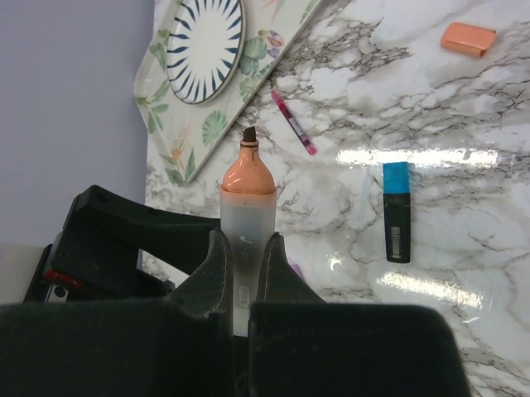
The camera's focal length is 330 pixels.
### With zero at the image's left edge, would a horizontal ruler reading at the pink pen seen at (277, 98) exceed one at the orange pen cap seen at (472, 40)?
no

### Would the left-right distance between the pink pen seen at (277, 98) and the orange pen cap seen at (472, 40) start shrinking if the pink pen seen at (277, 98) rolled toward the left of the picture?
no

